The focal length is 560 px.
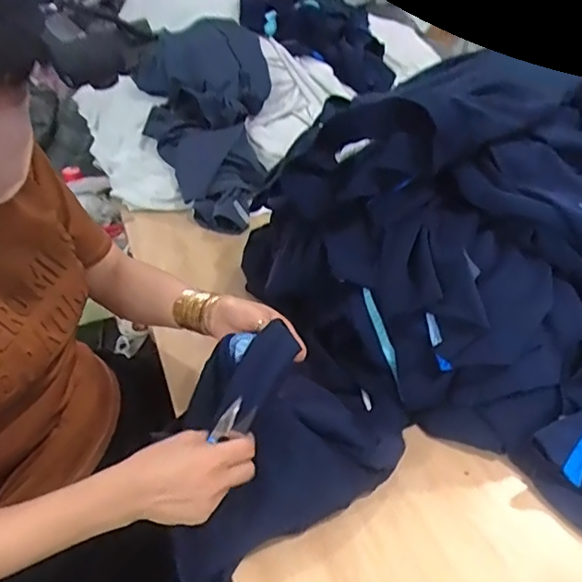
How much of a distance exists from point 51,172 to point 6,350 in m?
0.219

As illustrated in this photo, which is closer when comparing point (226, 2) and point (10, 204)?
point (10, 204)

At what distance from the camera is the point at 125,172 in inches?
47.41

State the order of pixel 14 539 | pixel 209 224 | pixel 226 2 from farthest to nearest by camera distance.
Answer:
pixel 226 2 > pixel 209 224 > pixel 14 539

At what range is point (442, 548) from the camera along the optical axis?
542 millimetres

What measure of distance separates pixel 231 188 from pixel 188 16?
630 mm

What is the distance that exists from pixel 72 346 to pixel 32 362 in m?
0.115

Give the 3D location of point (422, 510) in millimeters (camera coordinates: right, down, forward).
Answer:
(137, 227, 575)

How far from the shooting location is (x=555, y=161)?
0.668 m

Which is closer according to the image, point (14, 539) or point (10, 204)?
point (14, 539)

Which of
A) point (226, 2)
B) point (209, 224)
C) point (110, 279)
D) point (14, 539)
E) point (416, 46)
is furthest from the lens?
point (416, 46)

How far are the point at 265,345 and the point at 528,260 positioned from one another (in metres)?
0.327

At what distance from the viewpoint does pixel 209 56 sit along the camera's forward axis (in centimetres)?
129.8

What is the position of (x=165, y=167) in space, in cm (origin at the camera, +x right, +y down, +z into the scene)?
(-26.9, -26.5, 118.9)

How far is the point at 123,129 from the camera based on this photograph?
51.69 inches

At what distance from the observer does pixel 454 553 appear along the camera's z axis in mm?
536

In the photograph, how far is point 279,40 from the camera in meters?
1.401

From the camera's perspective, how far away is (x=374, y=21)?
1.808 m

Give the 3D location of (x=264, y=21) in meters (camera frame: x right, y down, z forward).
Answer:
(-0.071, -0.714, 1.470)

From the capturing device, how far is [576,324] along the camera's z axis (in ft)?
2.044

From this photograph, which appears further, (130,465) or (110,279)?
(110,279)

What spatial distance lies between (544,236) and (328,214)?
0.256m

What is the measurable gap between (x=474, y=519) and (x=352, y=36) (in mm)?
1190
